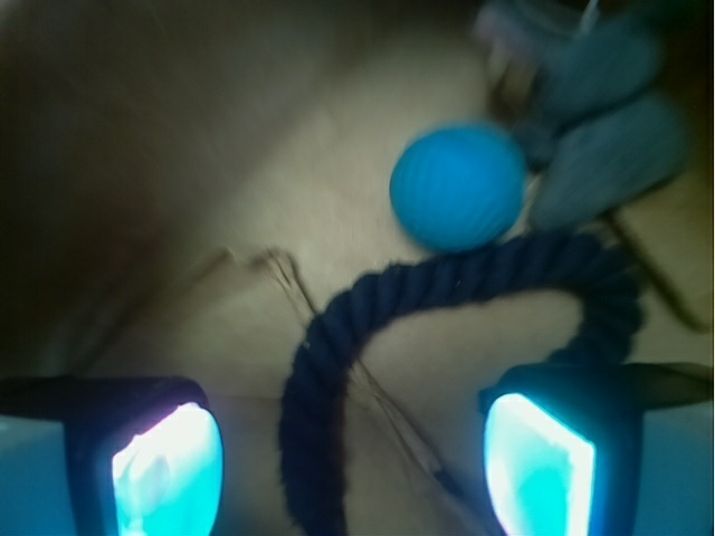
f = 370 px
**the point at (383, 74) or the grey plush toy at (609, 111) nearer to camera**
the grey plush toy at (609, 111)

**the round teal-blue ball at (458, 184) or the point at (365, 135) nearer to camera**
the round teal-blue ball at (458, 184)

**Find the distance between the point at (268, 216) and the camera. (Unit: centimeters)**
~13.6 cm

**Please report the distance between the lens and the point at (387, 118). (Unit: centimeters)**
~13.4 cm

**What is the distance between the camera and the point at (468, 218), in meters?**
~0.105 m

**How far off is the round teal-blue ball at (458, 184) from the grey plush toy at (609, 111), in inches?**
~1.9 in

